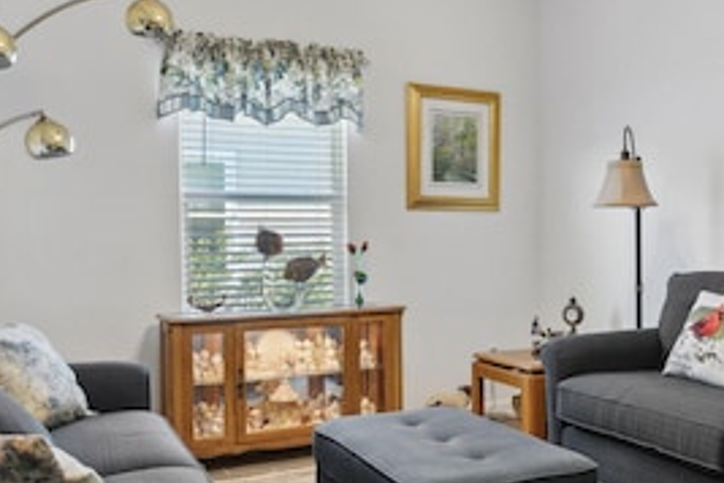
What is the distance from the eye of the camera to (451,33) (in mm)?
4938

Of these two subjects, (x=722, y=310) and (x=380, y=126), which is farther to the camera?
(x=380, y=126)

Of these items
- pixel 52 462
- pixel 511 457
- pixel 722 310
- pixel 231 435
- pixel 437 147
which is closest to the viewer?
pixel 52 462

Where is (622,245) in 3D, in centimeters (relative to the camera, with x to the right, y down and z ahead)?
(144, 2, 440)

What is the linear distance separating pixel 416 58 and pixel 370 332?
1.63 meters

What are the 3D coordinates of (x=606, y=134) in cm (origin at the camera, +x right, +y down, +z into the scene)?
(140, -61, 455)

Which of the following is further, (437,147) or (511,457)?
(437,147)

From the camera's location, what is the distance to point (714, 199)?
3.76 m

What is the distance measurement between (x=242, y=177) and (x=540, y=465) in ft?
8.93

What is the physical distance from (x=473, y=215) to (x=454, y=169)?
11.9 inches

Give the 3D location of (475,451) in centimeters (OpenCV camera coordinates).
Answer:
(35, 62, 244)

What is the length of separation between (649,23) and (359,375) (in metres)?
2.40

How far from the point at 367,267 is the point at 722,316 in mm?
2199

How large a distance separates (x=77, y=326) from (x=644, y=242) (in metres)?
2.83

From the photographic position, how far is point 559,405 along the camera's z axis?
3235 mm

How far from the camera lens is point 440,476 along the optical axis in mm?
2202

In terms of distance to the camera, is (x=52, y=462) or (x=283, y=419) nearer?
(x=52, y=462)

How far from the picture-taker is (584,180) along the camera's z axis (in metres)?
4.74

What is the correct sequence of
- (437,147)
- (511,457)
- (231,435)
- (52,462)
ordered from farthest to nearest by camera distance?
(437,147) > (231,435) > (511,457) > (52,462)

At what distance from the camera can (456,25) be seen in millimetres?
4955

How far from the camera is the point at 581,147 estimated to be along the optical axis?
4.76 metres

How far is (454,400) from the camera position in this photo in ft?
14.9

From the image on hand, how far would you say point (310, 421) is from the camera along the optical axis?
4289mm
